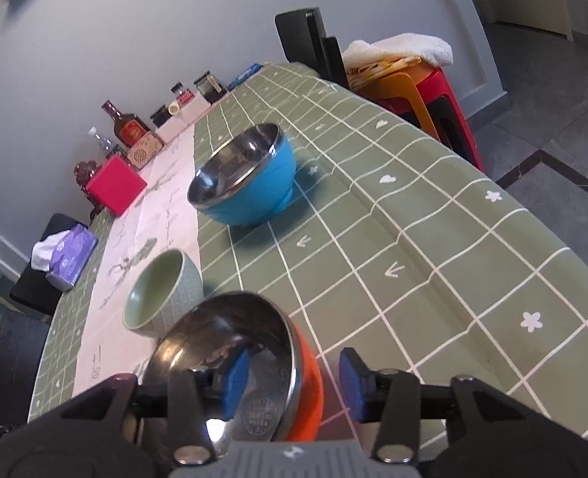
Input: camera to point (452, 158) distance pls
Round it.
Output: around 0.28 metres
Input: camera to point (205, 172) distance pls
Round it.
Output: around 0.41 metres
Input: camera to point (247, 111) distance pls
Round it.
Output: around 0.72 metres
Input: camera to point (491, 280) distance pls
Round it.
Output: around 0.19 metres
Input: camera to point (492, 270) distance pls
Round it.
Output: around 0.19 metres
